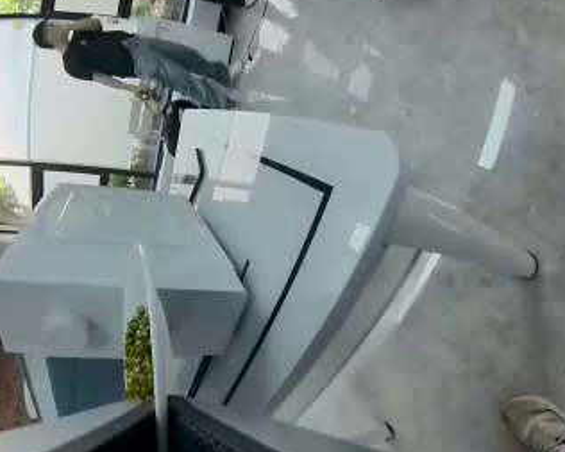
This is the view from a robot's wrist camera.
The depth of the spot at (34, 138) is 87.6 in.
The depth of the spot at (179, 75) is 79.2 in.
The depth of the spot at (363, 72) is 50.2 in.
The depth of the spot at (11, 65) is 71.7 in.
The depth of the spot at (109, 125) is 105.3 in.
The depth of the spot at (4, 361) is 67.3 in.
